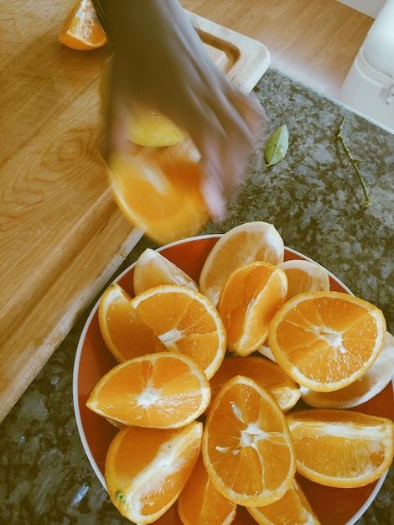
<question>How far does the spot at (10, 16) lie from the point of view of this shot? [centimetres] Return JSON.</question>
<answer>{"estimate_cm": 58.4}</answer>
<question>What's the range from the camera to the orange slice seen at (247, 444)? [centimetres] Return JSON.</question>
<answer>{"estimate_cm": 41.7}</answer>
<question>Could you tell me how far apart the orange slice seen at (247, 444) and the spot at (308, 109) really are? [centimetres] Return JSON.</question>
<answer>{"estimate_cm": 30.4}</answer>
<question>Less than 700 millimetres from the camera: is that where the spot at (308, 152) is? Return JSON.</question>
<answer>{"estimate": true}</answer>
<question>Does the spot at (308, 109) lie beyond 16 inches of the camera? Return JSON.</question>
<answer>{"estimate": true}</answer>
